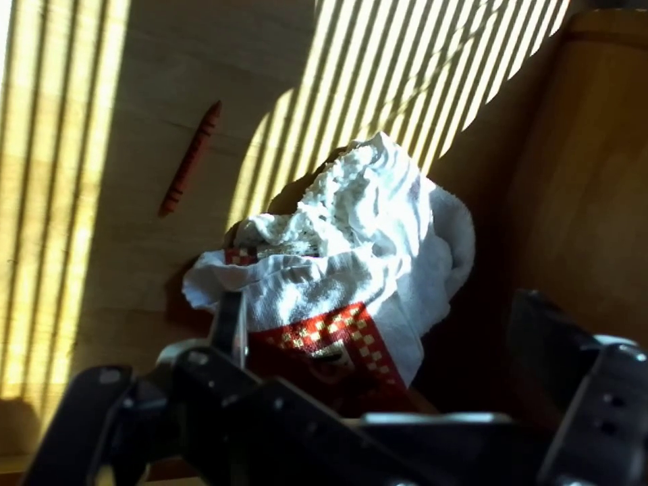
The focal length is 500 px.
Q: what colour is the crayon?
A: red or orange-red
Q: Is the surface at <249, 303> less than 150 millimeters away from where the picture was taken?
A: nope
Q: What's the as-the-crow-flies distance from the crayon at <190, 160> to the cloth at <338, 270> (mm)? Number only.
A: 132
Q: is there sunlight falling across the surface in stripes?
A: yes, there is
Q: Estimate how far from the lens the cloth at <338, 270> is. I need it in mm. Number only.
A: 363
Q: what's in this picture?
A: a crumpled white cloth with a red and checkered patch lies on a wooden surface near a crayon, with striped sunlight and black gripper parts in front.
